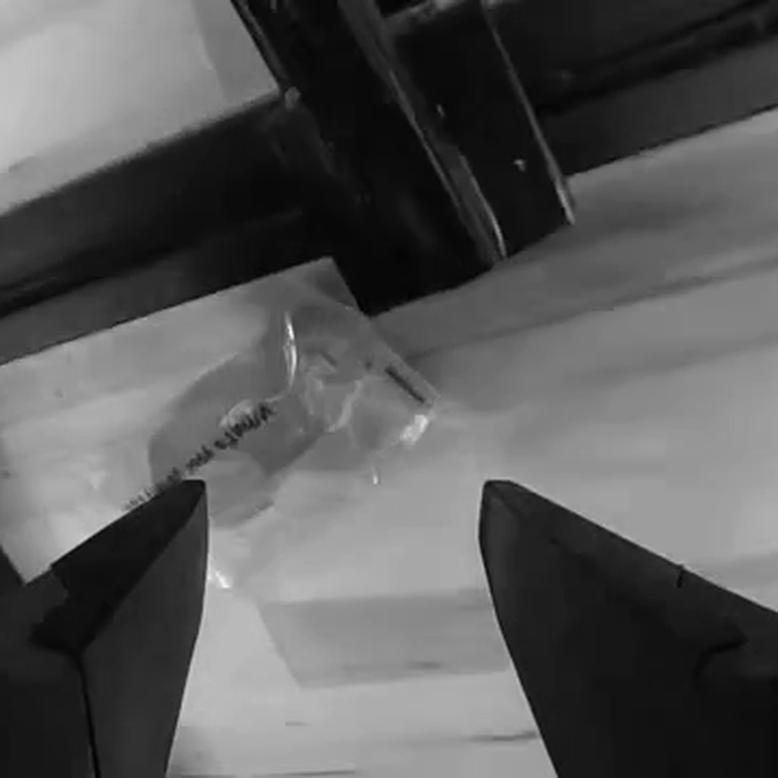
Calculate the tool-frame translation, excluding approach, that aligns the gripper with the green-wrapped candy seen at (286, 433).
In the wrist camera view, aligning the jaws with the green-wrapped candy seen at (286, 433) takes a move of 1.1 cm to the left and 0.9 cm up.
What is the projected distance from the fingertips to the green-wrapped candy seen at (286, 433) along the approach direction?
Moving straight along its axis, the tool tip reaches the level of the green-wrapped candy seen at (286, 433) after 1.2 cm.
